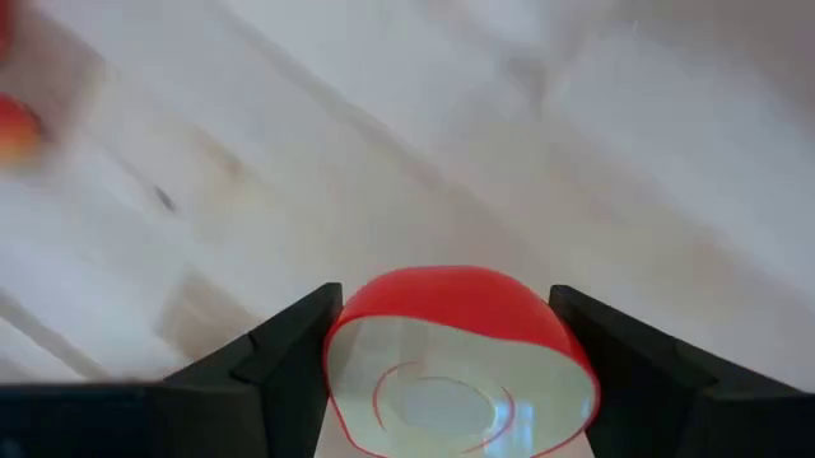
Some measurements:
[request] Give the two-axis move, ignoring depth, that centers the gripper on the small orange fruit at (23, 150). Report lengths in centimetres.
[reply] left by 16.8, then up by 2.7
[request] The small orange fruit at (23, 150): how far in front of the fingers, along the direction the hand points in centimetres? Leave out the unit.
[reply] 7.3
